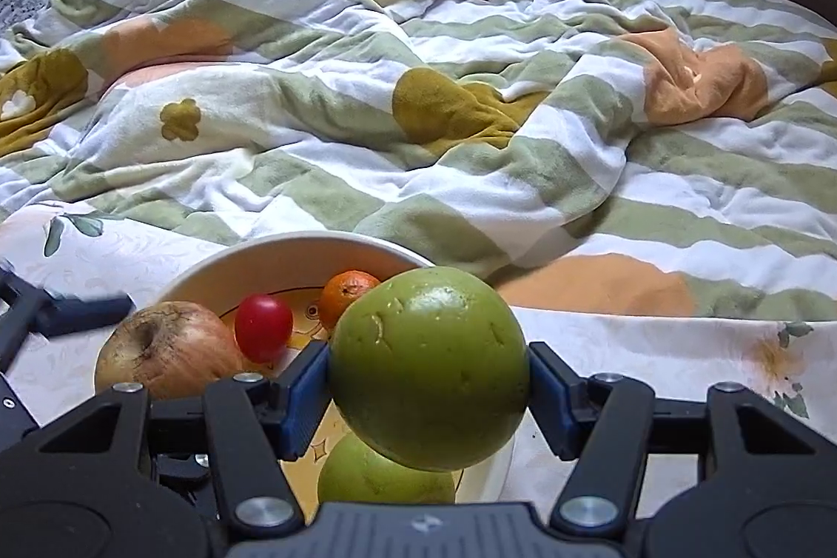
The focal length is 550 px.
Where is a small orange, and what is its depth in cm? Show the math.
Position in the image: (344, 282)
Edge pixels: (319, 316), (364, 272)
Size in pixels = sqrt((364 - 319)^2 + (316 - 272)^2) = 63 px
True size ≈ 3.1 cm
Depth = focal length * true size / size in pixels = 550 * 3.1 / 63 = 27.1 cm
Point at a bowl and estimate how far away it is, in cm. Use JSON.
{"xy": [287, 265], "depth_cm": 28.3}
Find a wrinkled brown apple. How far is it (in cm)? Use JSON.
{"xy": [172, 345], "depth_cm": 20.5}
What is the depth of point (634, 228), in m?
0.536
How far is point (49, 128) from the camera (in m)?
0.775
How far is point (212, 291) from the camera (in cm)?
27.5
